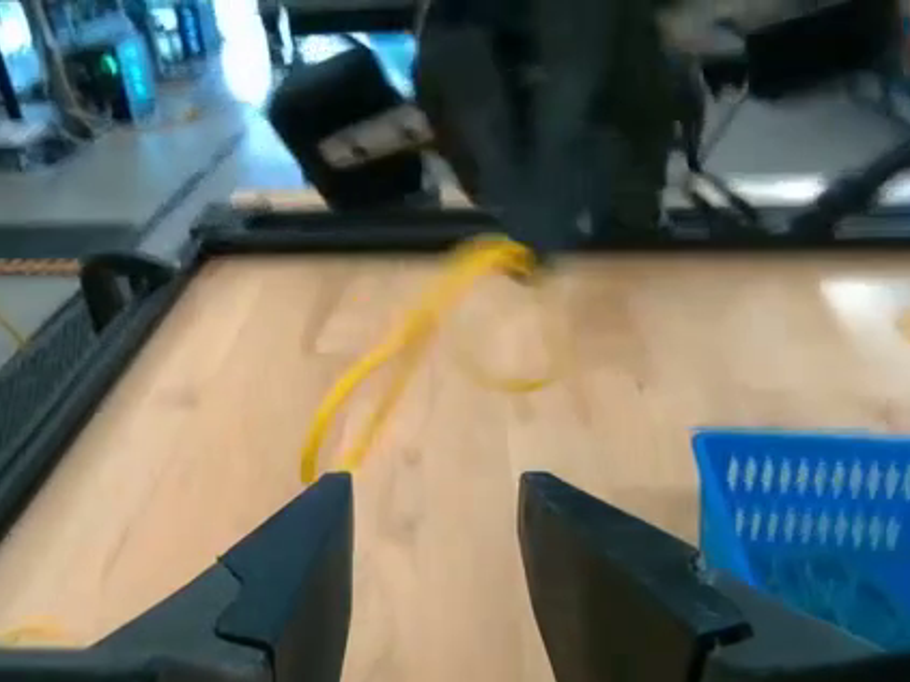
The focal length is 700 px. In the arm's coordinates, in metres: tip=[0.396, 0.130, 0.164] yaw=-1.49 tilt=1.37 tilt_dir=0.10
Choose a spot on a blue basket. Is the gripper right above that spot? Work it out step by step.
Blue basket: at (883, 528)
Spot straight below the gripper: below the picture
Gap right in the picture ~ 0.195 m
Gap up in the picture ~ 0.141 m
Picture right, in the arm's axes = (cos(yaw), sin(yaw)) = (cos(-1.49), sin(-1.49)) = (0.081, -0.997)
Picture up, in the arm's axes = (-sin(yaw), cos(yaw)) = (0.997, 0.081)
Move = gap right * picture right + gap up * picture up = 0.195 * (0.081, -0.997) + 0.141 * (0.997, 0.081) = (0.156, -0.183) m
Target = tip + move = (0.396, 0.130) + (0.156, -0.183) = (0.552, -0.053) m
Distance to move = sqrt(0.156**2 + (-0.183)**2) = 0.240 m
Lined up (within 0.02 m)? 0.240 >= 0.02, so no
